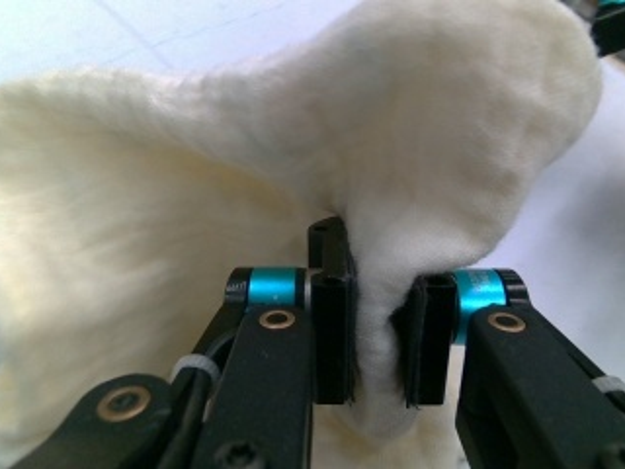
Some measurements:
I want the one farther from the camera, point (194, 286) or point (284, 327).
point (194, 286)
Could you figure out which of the cloth at (204, 196) and point (452, 219) is farther away?
cloth at (204, 196)
Depth of point (614, 86) from the viewer? Answer in inches. Leave out the unit.
12.8
depth of point (516, 356)
Answer in inches. Leave out the unit.
2.5
what depth is point (172, 348) at
Answer in inches. Leave out the unit.
4.4
